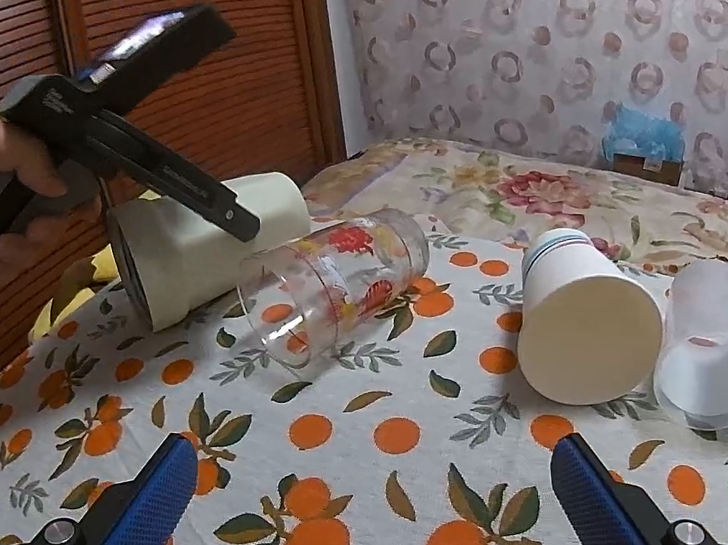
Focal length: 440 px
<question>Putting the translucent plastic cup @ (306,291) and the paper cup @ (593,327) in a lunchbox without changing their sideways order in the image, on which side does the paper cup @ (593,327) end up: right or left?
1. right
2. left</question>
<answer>1. right</answer>
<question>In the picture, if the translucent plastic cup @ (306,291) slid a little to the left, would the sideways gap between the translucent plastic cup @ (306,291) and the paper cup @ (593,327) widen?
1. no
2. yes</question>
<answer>2. yes</answer>
